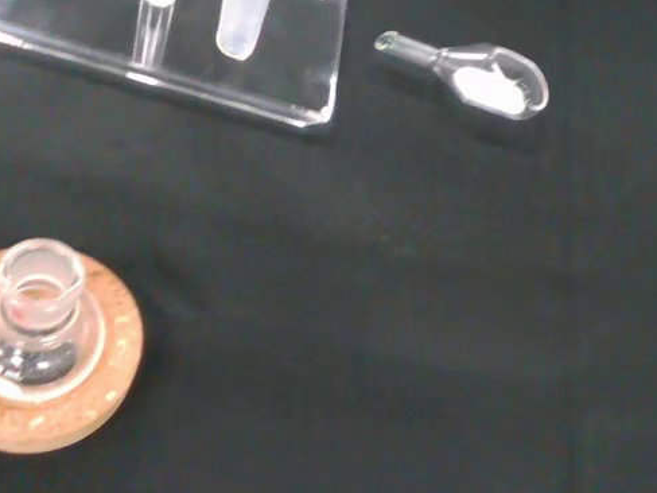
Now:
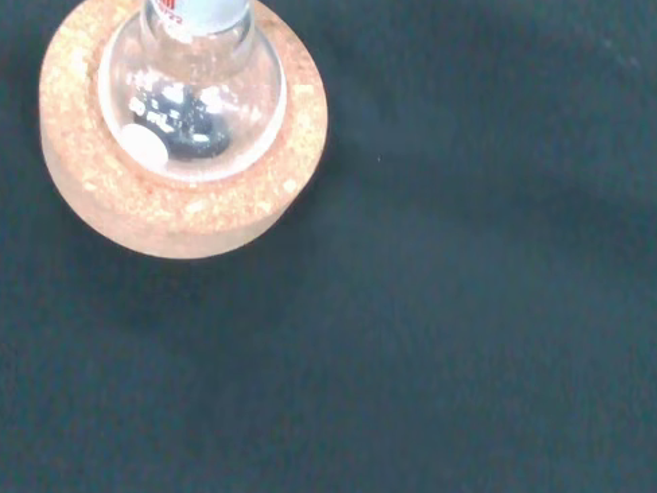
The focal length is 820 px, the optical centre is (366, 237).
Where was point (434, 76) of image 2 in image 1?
[243, 282]
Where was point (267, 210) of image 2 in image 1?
[92, 417]
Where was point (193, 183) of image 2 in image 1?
[37, 402]
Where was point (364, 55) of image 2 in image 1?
[185, 273]
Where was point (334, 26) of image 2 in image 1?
[161, 253]
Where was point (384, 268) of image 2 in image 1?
[201, 440]
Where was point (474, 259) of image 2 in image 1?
[275, 424]
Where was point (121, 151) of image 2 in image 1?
out of view
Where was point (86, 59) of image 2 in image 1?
out of view
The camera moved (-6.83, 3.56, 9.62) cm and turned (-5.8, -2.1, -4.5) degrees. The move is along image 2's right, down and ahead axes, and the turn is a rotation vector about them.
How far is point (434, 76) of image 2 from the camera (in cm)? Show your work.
In image 1: (243, 282)
Lens distortion: small
Corrected for the turn = (243, 282) rotated by (5.8, 2.1, 4.5) degrees = (274, 190)
Shift in x = 274 - 434 = -160 px
Pixels from centre = 274 - 366 = -92 px
Depth = (focal length * move right - pixels from centre * move ahead) / shift = (820 * (-6.83) - (-92) * 9.62) / (-160) = (-5600.6 - (-885.04)) / (-160) = -4715.56 / (-160) = 29.5 cm
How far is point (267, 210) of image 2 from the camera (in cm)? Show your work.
In image 1: (92, 417)
Lens distortion: small
Corrected for the turn = (92, 417) rotated by (5.8, 2.1, 4.5) degrees = (119, 310)
Shift in x = 119 - 267 = -148 px
Pixels from centre = 119 - 366 = -247 px
Depth = (focal length * move right - pixels from centre * move ahead) / shift = (820 * (-6.83) - (-247) * 9.62) / (-148) = (-5600.6 - (-2376.14)) / (-148) = -3224.46 / (-148) = 21.8 cm
